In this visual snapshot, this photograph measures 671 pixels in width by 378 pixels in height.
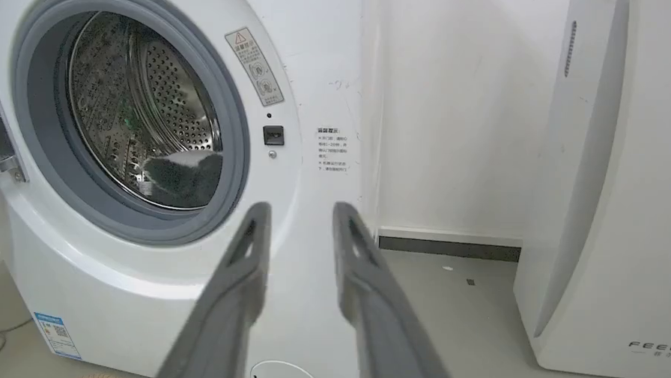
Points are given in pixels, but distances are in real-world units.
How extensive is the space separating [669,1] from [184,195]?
2.144ft

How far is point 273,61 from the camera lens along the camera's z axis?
36.6cm

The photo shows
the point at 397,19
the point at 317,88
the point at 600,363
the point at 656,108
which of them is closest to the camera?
the point at 317,88

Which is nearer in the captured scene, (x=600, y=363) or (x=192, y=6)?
(x=192, y=6)

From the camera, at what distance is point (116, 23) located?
499mm

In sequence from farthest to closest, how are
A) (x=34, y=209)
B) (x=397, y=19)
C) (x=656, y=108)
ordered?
(x=397, y=19) → (x=34, y=209) → (x=656, y=108)

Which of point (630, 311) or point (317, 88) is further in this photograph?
point (630, 311)

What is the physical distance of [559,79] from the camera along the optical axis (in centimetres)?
61.2

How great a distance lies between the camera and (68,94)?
51.7 cm

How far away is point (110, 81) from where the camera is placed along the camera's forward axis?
546 mm

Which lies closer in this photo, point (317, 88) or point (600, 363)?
point (317, 88)

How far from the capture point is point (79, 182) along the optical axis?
1.687ft

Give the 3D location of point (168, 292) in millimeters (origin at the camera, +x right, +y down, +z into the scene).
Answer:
(-248, 154, 522)

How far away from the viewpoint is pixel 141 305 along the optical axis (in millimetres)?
538

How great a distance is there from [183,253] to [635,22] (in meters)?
0.615

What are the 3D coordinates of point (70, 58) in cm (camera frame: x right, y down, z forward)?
(-37.9, -18.8, 48.6)

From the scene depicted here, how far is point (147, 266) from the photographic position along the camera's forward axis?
0.526 meters

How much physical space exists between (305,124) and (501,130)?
0.618 m

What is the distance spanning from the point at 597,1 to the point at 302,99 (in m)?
0.412

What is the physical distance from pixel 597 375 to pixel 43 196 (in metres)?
0.967

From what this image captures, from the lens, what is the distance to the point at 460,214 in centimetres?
95.1

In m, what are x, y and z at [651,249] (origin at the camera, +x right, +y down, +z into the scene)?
(0.426, 0.082, 0.530)

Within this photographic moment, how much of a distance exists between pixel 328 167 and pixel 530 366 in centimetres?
59.1
